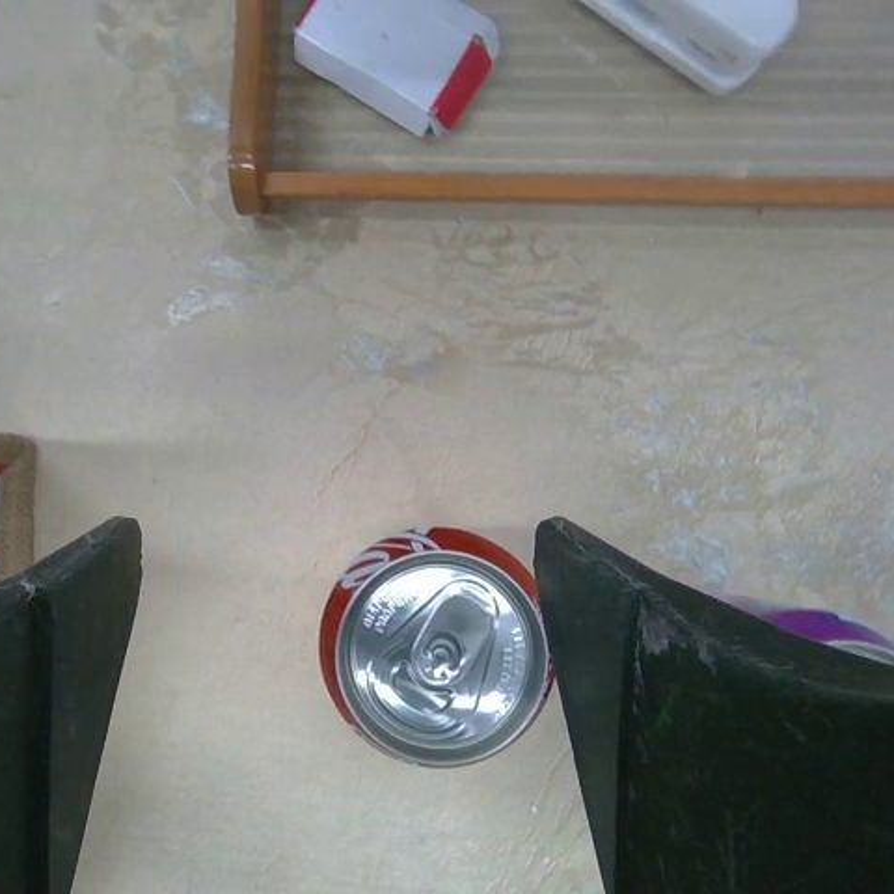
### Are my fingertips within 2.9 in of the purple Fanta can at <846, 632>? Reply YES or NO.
NO.

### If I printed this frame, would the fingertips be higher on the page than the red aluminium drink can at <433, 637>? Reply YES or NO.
YES.

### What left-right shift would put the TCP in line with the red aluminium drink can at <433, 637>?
Right by 0.024 m.

